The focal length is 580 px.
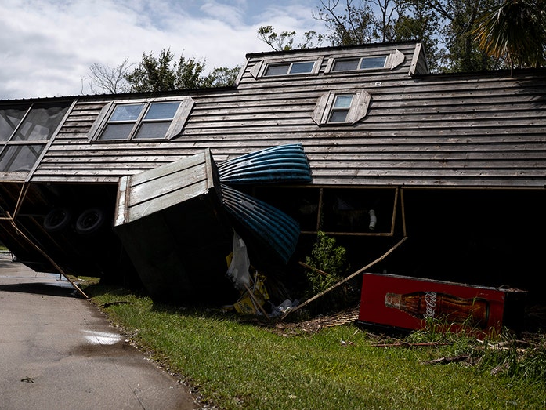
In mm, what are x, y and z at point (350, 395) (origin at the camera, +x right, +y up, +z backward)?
(786, -1932, -5960)

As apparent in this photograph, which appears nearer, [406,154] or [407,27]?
[406,154]

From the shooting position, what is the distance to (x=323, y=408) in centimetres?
552

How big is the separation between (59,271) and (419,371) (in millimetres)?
11572

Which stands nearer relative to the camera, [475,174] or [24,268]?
[475,174]

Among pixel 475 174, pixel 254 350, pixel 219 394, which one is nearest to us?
pixel 219 394

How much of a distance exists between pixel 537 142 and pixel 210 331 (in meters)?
7.50

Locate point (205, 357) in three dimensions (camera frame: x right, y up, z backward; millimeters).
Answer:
(-854, -1934, -7380)

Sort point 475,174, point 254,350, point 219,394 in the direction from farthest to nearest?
1. point 475,174
2. point 254,350
3. point 219,394

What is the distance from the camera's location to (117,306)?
1241 centimetres

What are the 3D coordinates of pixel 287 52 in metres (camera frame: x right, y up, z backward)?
(0.44, 4.59, -17.57)

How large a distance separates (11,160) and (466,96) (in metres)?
12.5

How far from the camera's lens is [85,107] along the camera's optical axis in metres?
17.8

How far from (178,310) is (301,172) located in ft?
13.3

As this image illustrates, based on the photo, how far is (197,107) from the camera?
16.5m

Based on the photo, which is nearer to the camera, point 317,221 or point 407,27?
point 317,221

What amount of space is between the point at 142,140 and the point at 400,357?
10148 millimetres

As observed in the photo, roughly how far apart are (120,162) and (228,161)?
3360 millimetres

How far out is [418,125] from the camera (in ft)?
43.9

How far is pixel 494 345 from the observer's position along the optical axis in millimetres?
8090

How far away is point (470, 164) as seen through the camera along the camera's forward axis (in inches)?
471

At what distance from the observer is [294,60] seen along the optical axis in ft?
56.7

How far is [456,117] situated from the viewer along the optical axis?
43.3ft
